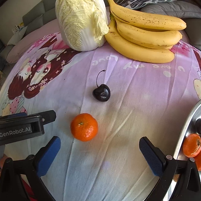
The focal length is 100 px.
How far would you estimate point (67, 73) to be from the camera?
8.03 inches

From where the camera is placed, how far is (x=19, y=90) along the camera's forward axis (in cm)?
23.9

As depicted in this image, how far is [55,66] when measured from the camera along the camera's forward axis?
0.23 metres

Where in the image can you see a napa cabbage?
(81, 23)

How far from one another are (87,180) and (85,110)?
0.383ft

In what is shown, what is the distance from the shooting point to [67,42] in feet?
0.62

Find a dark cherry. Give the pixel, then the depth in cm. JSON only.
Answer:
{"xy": [101, 92], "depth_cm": 14.6}

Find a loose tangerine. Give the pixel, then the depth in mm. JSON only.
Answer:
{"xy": [84, 127], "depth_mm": 118}

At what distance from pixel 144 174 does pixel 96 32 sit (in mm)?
244

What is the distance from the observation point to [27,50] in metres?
0.37

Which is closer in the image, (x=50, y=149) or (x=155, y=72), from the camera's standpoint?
(x=50, y=149)

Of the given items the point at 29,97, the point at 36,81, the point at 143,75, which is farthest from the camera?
the point at 36,81

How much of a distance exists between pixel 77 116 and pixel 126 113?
0.238 feet

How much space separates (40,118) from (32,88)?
20.3cm

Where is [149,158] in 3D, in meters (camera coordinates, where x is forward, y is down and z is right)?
(0.072, 0.056, 0.050)

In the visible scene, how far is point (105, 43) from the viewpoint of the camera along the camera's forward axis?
0.22 m

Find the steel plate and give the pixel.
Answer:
(190,123)

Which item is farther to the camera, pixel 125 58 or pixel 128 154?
pixel 125 58

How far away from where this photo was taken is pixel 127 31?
145mm

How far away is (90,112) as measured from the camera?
15.4 centimetres

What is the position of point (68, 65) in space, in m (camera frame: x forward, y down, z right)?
(0.216, -0.090, -0.079)
